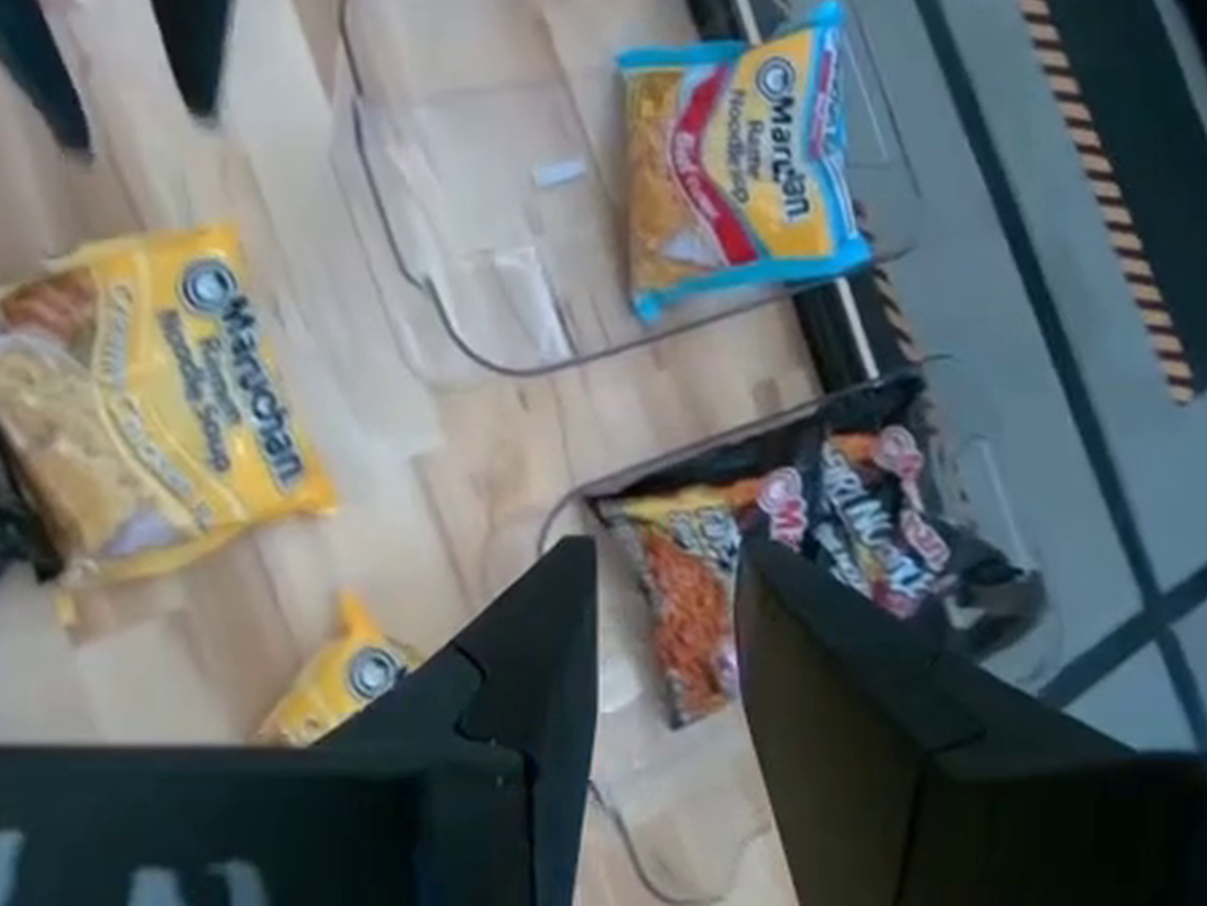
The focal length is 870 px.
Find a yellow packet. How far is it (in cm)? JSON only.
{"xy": [114, 353], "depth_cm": 32.2}
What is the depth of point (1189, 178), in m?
2.09
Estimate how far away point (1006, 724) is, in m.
0.06
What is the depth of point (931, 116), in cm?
175.1
